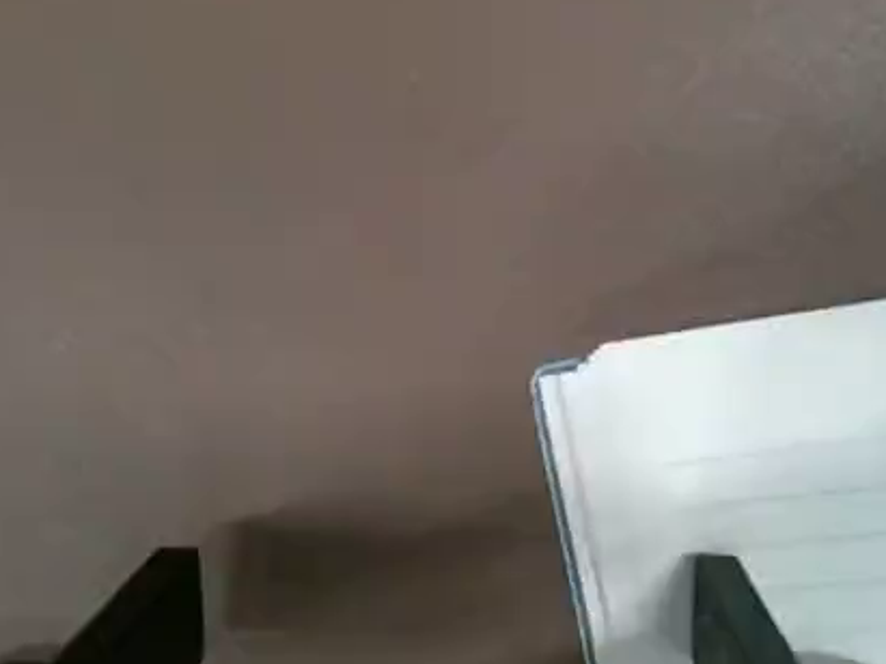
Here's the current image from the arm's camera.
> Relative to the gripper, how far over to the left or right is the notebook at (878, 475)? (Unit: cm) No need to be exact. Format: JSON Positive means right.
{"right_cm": 7}
